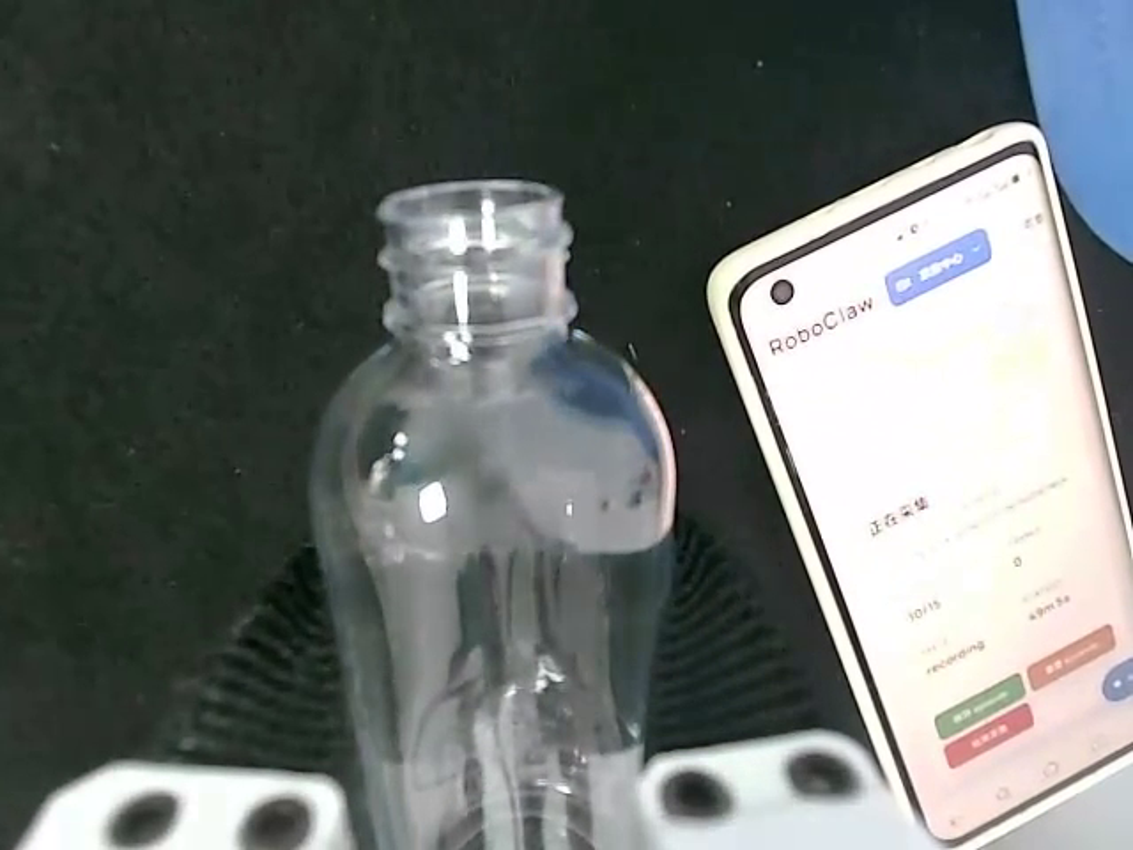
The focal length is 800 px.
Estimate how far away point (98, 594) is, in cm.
15.6
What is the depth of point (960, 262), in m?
0.163
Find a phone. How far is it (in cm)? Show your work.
Location: (901, 494)
Endpoints: (805, 555), (1111, 439)
Size in the image = √((1111 - 805)² + (555 - 439)²) = 327 px
Physical size ≈ 7.4 cm
Depth = focal length × physical size / size in the image = 800 × 7.4 / 327 = 18.1 cm
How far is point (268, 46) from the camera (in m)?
0.139
